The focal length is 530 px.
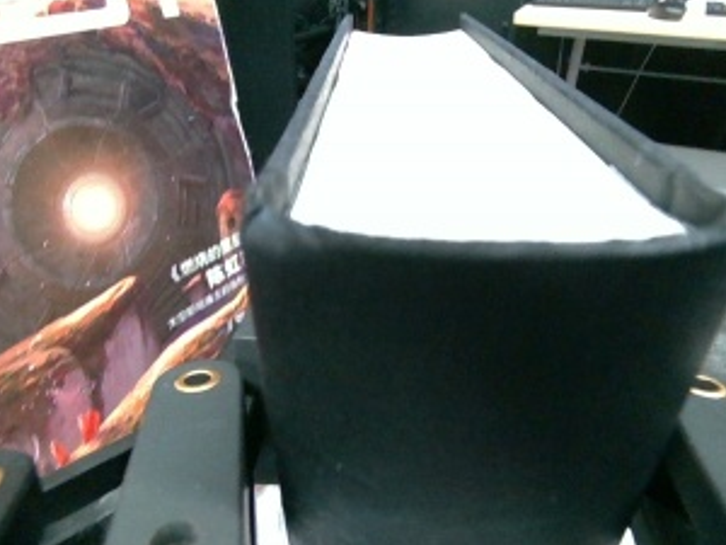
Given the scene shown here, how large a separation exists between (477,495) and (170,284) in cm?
15.9

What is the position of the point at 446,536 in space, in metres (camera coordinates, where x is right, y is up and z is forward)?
(0.011, -0.033, 0.066)

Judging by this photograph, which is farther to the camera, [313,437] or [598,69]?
[598,69]

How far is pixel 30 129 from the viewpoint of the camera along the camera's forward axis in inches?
5.72

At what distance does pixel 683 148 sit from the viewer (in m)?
1.549

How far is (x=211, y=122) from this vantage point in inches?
7.70

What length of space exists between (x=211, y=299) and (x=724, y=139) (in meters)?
1.834

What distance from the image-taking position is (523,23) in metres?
1.188

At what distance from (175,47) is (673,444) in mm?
180

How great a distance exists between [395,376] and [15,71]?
0.469ft

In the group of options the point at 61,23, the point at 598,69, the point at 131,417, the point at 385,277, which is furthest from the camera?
the point at 598,69

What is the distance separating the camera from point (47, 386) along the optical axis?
16.0 cm

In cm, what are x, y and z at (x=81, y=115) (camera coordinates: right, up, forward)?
(-8.3, 4.6, 15.6)

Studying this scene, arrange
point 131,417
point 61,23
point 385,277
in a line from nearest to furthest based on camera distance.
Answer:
1. point 385,277
2. point 61,23
3. point 131,417

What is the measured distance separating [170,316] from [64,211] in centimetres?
5.5

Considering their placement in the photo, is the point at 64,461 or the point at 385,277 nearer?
the point at 385,277

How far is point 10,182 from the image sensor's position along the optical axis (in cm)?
14.4

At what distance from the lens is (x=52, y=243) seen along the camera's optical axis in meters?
0.156

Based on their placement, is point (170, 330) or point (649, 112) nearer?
point (170, 330)

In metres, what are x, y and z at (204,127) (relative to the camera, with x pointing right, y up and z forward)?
(-0.057, 0.053, 0.193)

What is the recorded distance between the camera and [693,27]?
1053mm

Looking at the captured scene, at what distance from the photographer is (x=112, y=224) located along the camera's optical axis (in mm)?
171

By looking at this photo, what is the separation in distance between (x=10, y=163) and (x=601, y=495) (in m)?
0.157
